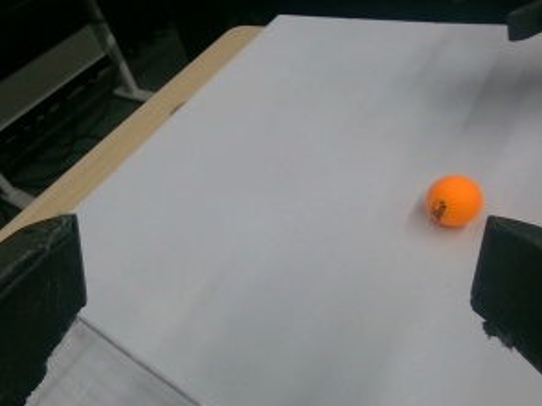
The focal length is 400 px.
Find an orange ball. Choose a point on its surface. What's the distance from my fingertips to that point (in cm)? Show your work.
Where the fingertips would meet: at (276, 228), depth ≈ 11.4 cm
Orange ball: at (454, 197), depth ≈ 30.2 cm
Forward = object depth − fingertip depth = 30.2 − 11.4 = 18.8 cm
Right of the fingertips ≈ 15.2 cm
Down from the fingertips ≈ -1.1 cm
Distance = √(forward² + right² + down²) = √(18.8² + 15.2² + (-1.1)²) = 24.2 cm
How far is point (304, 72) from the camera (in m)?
0.535
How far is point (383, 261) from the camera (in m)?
0.320
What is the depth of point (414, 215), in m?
0.342
